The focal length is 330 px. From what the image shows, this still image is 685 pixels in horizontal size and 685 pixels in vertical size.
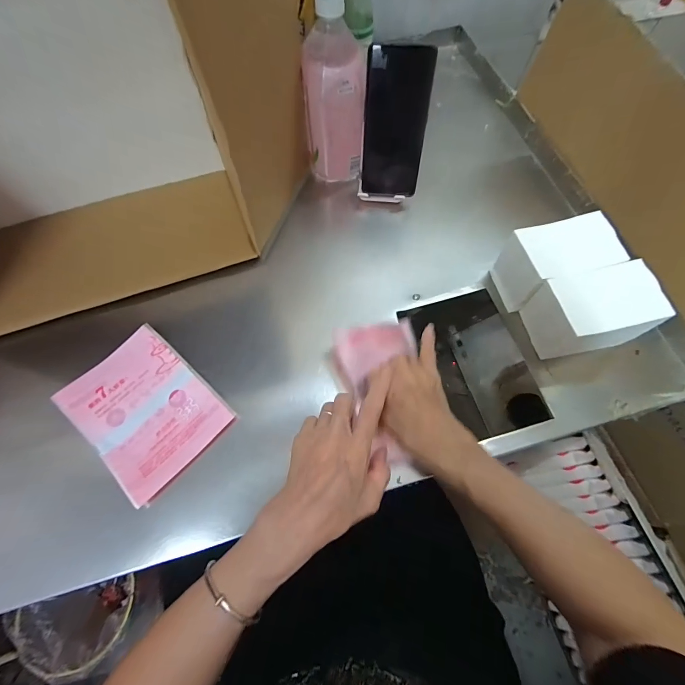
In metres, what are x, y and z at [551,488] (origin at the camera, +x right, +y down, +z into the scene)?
(0.253, 0.177, 0.402)

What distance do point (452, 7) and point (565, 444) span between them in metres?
0.73

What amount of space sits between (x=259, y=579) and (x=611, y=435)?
0.70 metres

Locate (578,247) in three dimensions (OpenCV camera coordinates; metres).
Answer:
(0.253, -0.101, 0.356)

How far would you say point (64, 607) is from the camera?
69.6 centimetres

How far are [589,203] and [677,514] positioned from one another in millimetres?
547

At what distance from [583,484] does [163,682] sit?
444 mm

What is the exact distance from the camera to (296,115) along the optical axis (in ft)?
1.36

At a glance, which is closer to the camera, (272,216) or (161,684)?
(161,684)

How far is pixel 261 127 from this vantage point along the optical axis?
0.35m

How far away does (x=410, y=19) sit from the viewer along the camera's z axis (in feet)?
1.91

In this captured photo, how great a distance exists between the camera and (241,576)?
26.4 cm

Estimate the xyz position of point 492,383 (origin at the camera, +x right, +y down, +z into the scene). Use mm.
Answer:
(238, 65, 525)

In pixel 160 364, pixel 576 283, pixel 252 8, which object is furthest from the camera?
pixel 160 364

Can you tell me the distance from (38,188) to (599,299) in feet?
3.04

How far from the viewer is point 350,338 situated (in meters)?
0.36

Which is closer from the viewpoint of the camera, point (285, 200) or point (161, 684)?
point (161, 684)

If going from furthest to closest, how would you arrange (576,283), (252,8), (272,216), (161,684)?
(272,216)
(576,283)
(252,8)
(161,684)

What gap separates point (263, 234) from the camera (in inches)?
17.25

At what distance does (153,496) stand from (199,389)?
0.11 m

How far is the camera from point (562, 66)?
1.441 feet

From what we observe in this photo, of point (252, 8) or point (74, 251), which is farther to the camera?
point (74, 251)

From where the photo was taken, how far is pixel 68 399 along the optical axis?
0.36 metres
